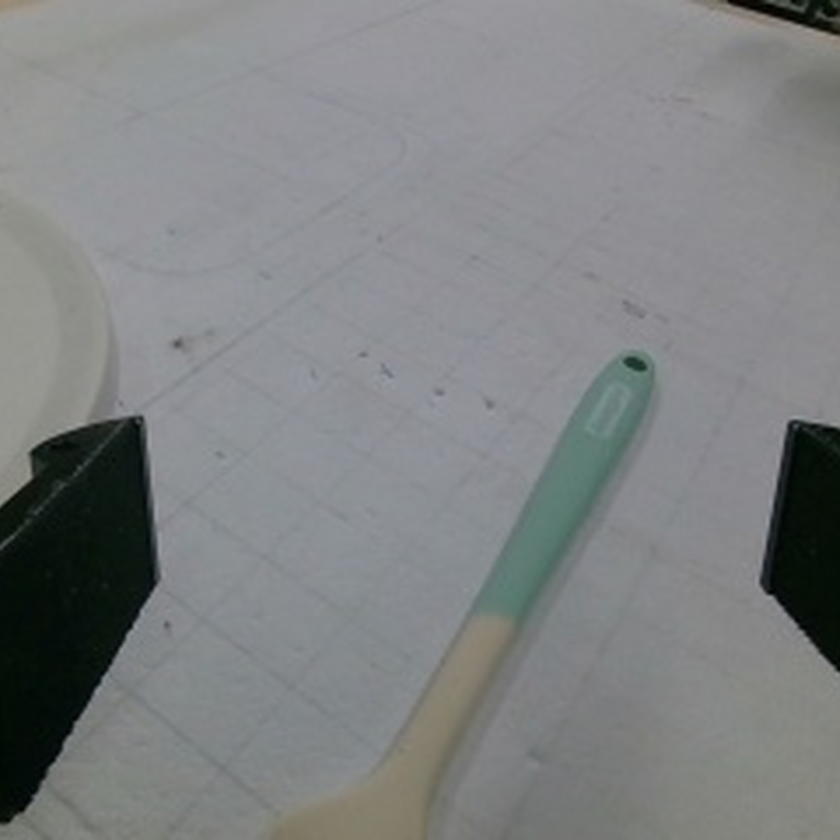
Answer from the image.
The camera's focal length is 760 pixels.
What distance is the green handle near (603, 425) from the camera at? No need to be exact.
21 cm.

